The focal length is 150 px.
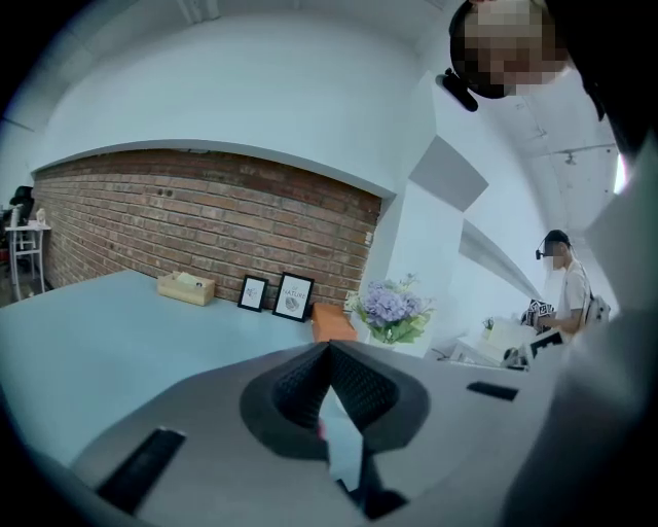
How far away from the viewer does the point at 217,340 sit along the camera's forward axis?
0.395 metres

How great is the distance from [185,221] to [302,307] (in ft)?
2.300

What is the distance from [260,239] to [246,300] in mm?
283

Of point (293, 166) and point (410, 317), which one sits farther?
point (293, 166)

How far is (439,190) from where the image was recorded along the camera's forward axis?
23.35 inches

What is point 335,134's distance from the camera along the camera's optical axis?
545 mm

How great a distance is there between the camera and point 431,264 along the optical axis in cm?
64.4

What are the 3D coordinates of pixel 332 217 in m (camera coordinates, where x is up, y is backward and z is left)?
(0.221, -0.725, -0.020)

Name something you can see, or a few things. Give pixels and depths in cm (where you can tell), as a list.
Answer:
- brick wall (205, 222): 60.0 cm
- tissue box (185, 288): 49.6 cm
- person (564, 292)
- orange box (332, 321): 60.3 cm

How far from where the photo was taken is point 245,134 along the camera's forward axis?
0.469 metres

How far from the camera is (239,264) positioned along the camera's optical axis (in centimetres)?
66.0

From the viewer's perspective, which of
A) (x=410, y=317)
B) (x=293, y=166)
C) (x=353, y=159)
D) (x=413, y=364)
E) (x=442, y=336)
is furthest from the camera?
(x=442, y=336)

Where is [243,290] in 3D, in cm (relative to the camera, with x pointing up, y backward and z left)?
(-12.2, -64.9, 38.7)

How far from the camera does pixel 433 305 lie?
0.677 m

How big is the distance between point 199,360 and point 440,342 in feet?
4.730

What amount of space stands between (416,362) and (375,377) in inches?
1.04

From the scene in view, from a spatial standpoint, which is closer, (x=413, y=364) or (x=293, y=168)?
(x=413, y=364)

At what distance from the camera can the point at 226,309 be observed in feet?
1.920
